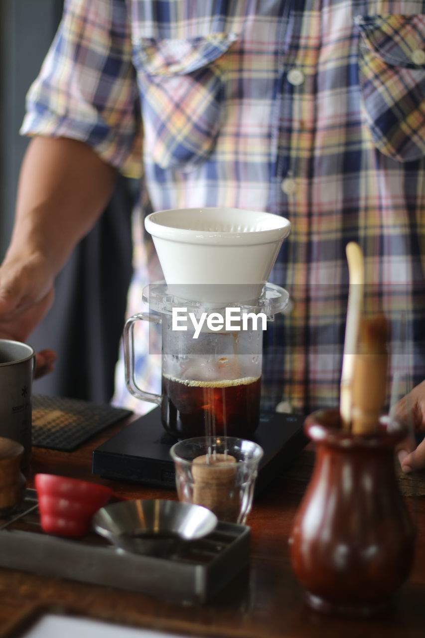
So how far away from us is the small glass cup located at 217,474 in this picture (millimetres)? About 768 mm.
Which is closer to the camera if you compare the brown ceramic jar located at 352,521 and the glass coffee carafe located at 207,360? The brown ceramic jar is nearer the lens.
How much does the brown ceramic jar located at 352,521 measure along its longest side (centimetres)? close to 12.6 cm
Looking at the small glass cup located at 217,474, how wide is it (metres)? That'd be about 0.068 m.
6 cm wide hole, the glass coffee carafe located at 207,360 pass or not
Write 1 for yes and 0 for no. 0
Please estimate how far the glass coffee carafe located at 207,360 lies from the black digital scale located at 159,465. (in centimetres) About 9.1 cm, straight-line.
